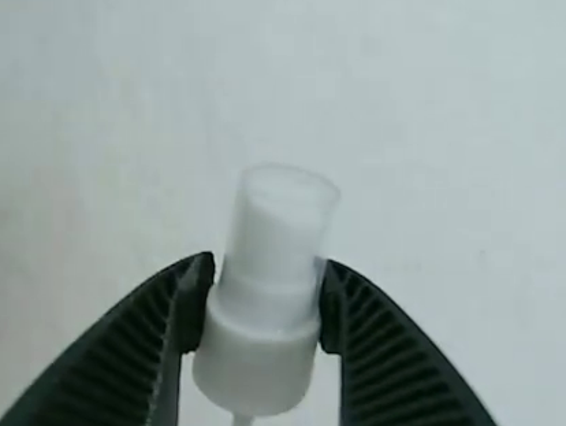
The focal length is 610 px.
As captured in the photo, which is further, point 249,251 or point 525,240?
point 525,240

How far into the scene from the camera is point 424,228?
12.56 inches

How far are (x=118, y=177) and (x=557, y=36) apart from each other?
259mm

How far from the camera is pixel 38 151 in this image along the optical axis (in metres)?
0.302

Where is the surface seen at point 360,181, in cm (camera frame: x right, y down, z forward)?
(4.0, -1.6, 32.1)

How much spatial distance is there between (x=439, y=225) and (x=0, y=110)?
228mm

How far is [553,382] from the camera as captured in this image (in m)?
0.306

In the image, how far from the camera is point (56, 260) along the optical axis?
0.292 m

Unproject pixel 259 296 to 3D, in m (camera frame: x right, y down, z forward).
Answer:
(-0.005, 0.017, 0.125)

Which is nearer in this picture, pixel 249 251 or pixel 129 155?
pixel 249 251

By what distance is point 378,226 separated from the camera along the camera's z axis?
1.036 feet

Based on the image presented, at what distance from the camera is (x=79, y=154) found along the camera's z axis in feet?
0.998

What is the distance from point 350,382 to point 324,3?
0.279m

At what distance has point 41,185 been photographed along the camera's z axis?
0.299 meters

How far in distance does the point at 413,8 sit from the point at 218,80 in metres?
0.121

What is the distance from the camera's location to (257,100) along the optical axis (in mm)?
322

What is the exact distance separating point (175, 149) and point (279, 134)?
54mm

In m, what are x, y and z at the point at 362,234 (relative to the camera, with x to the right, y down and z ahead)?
(0.041, 0.011, 0.313)

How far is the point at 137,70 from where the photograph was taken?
31.6 centimetres

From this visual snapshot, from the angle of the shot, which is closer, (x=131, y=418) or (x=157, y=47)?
(x=131, y=418)
